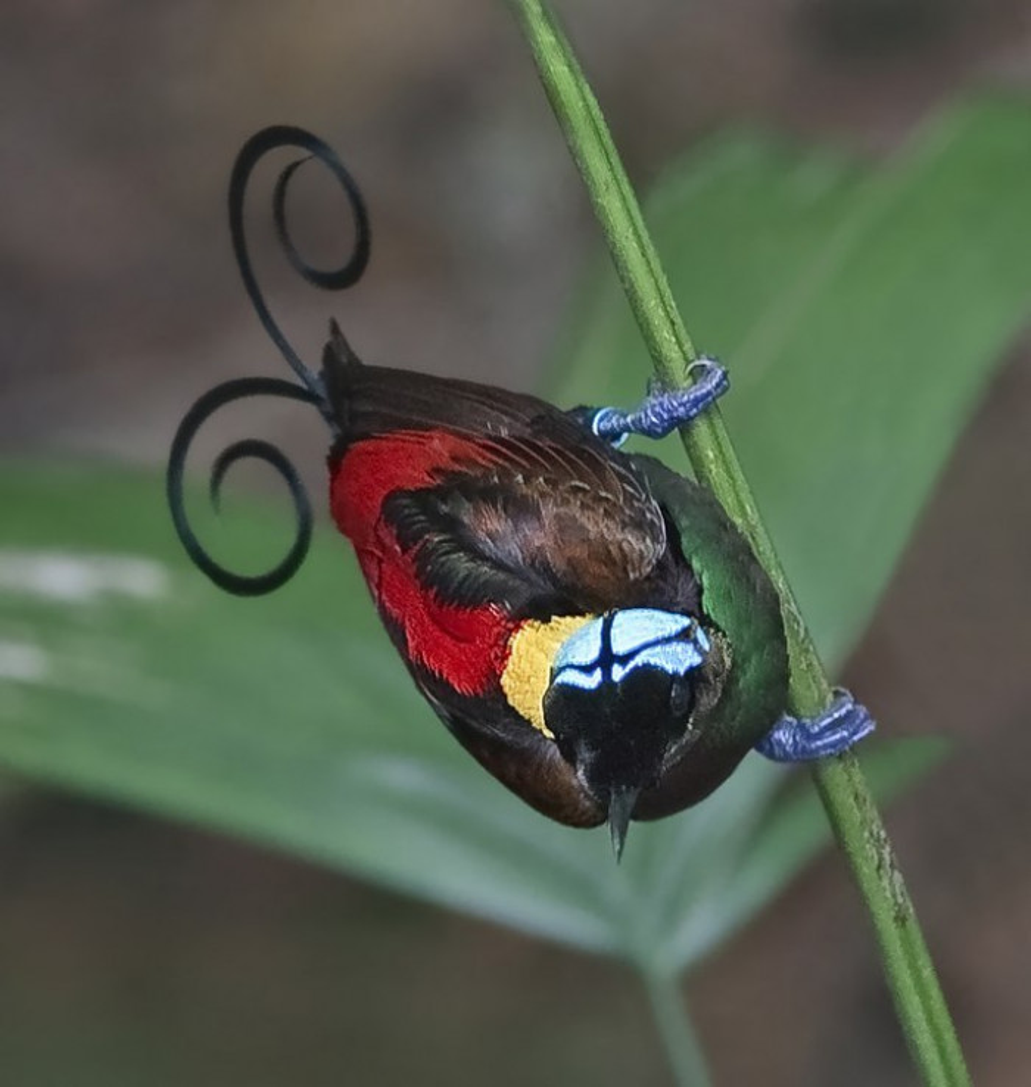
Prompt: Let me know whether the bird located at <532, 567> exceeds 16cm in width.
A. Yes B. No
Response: B. No

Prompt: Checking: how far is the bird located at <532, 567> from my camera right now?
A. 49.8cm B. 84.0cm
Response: A. 49.8cm

